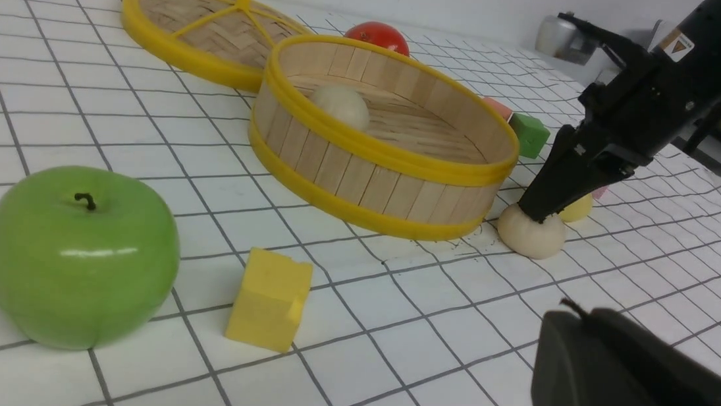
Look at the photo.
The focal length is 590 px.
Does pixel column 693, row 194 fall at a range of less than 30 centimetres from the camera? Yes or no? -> No
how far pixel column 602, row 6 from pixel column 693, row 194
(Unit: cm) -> 64.1
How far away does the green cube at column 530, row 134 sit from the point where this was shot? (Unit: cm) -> 64.2
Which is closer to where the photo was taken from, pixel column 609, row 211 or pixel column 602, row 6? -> pixel column 609, row 211
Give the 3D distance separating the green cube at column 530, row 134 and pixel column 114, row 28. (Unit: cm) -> 42.6
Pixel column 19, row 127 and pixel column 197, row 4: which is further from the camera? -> pixel column 197, row 4
